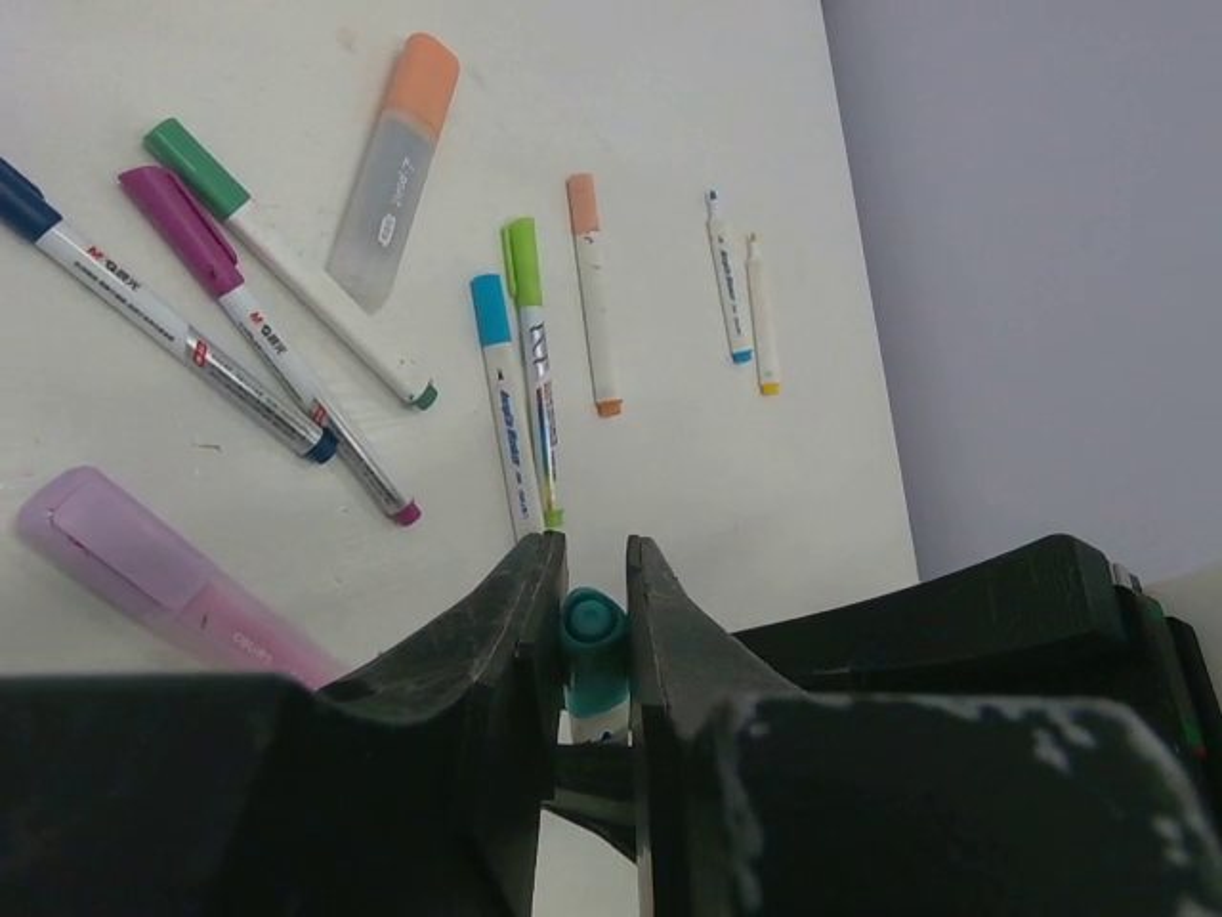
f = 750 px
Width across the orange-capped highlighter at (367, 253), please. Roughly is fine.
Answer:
22 millimeters
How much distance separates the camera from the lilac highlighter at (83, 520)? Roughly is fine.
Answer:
191 millimeters
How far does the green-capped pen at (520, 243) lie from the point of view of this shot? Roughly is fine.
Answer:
335 millimeters
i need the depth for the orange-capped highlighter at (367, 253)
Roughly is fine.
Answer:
269 millimeters
